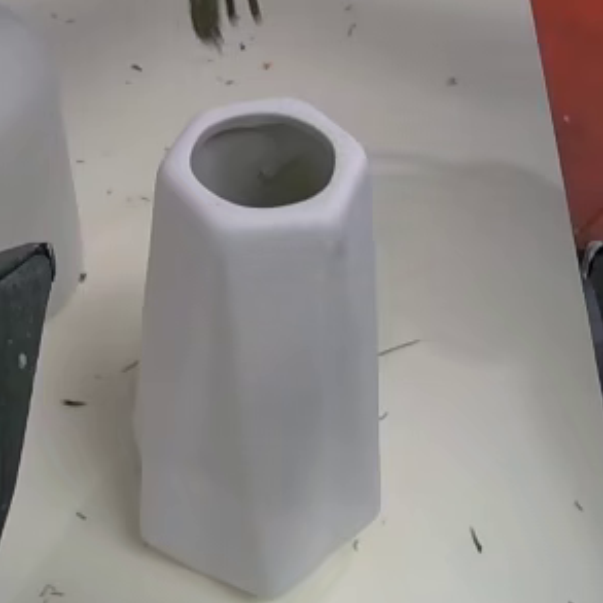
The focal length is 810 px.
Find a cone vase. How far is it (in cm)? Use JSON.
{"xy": [262, 330], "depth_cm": 16.4}
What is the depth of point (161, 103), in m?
0.393
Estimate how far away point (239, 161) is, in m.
0.179
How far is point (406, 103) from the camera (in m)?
0.399
